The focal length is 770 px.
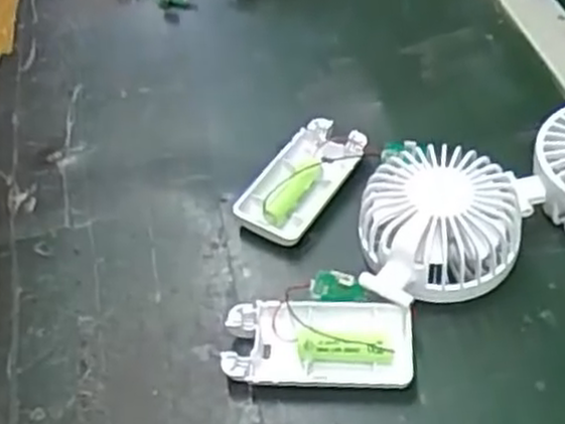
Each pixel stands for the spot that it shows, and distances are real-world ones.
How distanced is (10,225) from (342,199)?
0.202m

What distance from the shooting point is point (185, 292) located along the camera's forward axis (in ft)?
1.437

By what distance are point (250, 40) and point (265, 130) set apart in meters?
0.113

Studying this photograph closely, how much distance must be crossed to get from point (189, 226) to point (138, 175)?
2.23 inches

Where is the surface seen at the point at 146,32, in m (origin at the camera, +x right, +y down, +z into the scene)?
(-0.109, -0.144, 0.611)

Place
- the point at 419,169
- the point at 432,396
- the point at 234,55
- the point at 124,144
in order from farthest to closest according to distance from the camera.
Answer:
the point at 234,55 → the point at 124,144 → the point at 419,169 → the point at 432,396

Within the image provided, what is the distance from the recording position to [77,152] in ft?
1.675

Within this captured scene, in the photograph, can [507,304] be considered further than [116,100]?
No

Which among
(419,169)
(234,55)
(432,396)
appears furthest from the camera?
(234,55)

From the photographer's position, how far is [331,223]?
1.508ft

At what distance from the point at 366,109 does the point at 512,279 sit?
16.5 centimetres

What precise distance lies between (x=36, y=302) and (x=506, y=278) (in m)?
0.262

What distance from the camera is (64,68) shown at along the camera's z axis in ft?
1.877

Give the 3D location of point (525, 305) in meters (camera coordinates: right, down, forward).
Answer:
(0.131, 0.050, 0.414)

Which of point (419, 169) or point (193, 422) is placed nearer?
point (193, 422)

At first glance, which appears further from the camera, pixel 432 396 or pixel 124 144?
pixel 124 144

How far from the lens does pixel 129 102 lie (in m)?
0.546

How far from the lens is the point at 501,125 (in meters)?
0.498

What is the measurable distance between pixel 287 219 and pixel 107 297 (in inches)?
4.37

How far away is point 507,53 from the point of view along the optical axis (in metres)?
0.547

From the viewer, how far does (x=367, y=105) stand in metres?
0.528

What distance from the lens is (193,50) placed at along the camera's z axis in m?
0.591

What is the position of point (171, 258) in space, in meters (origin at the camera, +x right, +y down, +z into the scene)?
(-0.064, 0.026, 0.453)
